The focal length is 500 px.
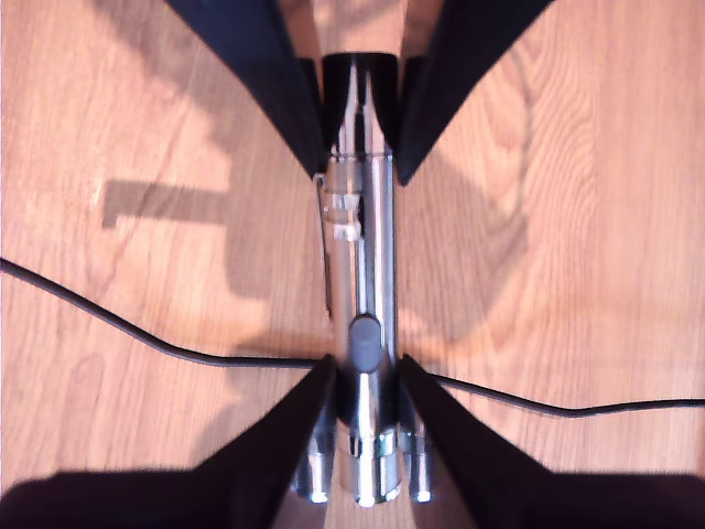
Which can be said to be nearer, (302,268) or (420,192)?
(302,268)

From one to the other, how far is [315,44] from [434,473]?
8.9cm

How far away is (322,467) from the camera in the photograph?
10.4 centimetres

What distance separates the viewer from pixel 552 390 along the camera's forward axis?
10.21 inches

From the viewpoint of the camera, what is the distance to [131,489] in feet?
0.18

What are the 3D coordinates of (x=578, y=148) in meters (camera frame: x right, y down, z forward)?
(0.121, -0.064, 0.278)

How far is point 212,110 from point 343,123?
0.13 m

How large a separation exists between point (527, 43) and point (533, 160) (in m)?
0.07

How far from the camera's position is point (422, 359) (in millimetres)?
240

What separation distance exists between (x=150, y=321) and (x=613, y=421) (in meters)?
0.24

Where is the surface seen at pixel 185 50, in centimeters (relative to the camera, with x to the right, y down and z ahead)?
(-7.6, -9.4, 22.0)

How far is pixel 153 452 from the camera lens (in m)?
0.20

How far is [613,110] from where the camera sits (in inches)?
11.31

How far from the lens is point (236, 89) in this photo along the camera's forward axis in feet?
0.74

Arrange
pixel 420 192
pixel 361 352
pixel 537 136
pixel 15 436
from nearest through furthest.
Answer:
1. pixel 361 352
2. pixel 15 436
3. pixel 420 192
4. pixel 537 136

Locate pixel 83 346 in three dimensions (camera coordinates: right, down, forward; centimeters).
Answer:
(-10.8, 3.2, 19.8)

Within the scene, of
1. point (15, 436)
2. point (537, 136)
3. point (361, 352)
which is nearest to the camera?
point (361, 352)

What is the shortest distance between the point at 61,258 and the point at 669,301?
12.11 inches

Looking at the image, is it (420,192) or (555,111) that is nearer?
(420,192)

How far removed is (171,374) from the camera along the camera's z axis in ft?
0.68

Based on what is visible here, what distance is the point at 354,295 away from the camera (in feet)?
0.38

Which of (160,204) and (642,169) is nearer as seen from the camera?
(160,204)

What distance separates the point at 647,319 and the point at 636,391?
4.1 centimetres
